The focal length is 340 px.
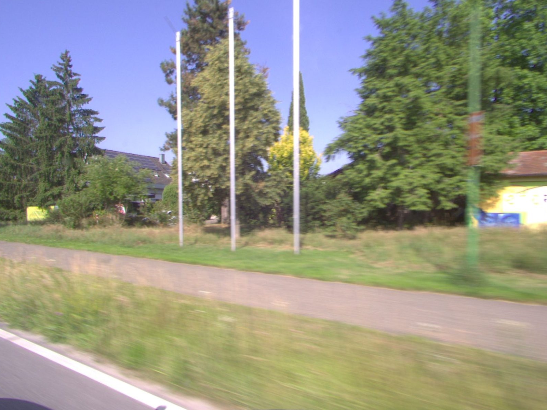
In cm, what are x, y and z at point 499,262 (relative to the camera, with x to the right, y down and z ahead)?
(475, 116, 700)

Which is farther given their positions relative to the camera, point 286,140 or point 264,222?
point 264,222

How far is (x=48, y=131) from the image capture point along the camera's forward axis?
33859mm

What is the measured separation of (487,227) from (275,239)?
8.52m

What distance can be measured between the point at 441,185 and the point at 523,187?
163 inches

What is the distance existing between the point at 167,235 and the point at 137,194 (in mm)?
8076

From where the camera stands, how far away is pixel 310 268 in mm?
7855

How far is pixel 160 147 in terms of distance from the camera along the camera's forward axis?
24.6m

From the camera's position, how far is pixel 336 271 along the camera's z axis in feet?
24.9

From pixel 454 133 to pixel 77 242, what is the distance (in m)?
16.6

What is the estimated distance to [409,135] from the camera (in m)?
13.1

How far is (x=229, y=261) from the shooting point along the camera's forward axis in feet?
29.9

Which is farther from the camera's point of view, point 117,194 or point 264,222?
point 264,222

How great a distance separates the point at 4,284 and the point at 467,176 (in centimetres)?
1516

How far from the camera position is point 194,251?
11462 millimetres

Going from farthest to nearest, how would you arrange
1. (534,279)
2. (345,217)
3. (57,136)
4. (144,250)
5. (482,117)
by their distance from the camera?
(57,136) > (345,217) > (144,250) > (534,279) > (482,117)

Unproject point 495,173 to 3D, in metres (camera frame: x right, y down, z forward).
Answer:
(9.55, -1.30, 14.40)

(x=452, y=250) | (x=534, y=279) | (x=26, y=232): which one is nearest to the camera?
(x=534, y=279)

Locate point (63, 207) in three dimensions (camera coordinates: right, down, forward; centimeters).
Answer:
(-1342, 17, 2149)

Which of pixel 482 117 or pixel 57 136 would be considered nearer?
pixel 482 117

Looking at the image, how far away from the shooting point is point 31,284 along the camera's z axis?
481cm

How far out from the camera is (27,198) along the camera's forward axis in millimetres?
34312

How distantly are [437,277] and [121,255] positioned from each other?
364 inches
